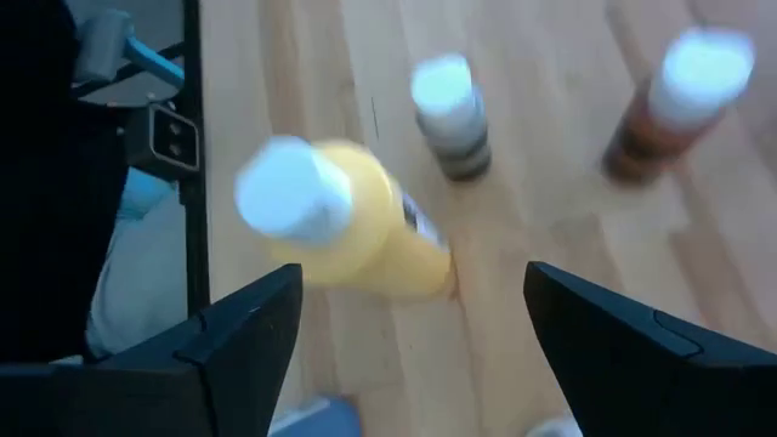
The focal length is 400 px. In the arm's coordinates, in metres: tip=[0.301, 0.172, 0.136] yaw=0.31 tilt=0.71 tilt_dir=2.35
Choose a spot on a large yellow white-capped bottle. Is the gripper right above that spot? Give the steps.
Large yellow white-capped bottle: at (352, 231)
Going straight down, the gripper lands at: (488, 303)
Gap right in the image: about -0.023 m
Gap up in the image: about 0.016 m
Image right, in the arm's axes = (cos(yaw), sin(yaw)) = (cos(0.31), sin(0.31)) = (0.952, 0.305)
Image up, in the arm's axes = (-sin(yaw), cos(yaw)) = (-0.305, 0.952)
Move = gap right * image right + gap up * image up = -0.023 * (0.952, 0.305) + 0.016 * (-0.305, 0.952) = (-0.027, 0.008) m
Target = tip + move = (0.301, 0.172) + (-0.027, 0.008) = (0.274, 0.180) m
Length of the move = sqrt((-0.027)^2 + 0.008^2) = 0.028 m
Lined up (within 0.02 m)? 0.028 >= 0.02, so no
